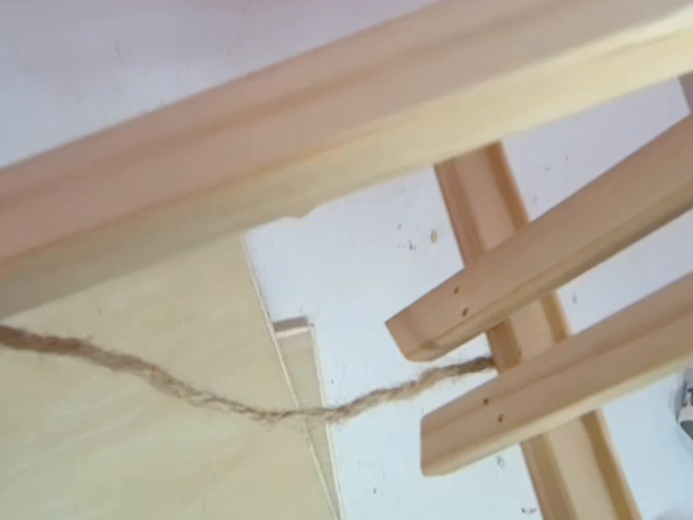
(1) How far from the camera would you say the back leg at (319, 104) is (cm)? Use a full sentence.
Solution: From where the picture was taken, the back leg at (319, 104) is about 7.6 centimetres away.
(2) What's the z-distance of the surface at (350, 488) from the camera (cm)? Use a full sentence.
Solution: In this image, the depth of the surface at (350, 488) is roughly 39.9 centimetres.
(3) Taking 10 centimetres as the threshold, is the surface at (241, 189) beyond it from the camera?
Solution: No.
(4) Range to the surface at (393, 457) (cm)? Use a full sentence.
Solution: Measured from the camera, the surface at (393, 457) is 41.6 centimetres away.
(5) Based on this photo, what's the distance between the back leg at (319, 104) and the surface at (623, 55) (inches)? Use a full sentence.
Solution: Measured point to point, the back leg at (319, 104) and the surface at (623, 55) are 1.3 inches apart.
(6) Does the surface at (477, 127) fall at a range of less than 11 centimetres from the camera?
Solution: Yes.
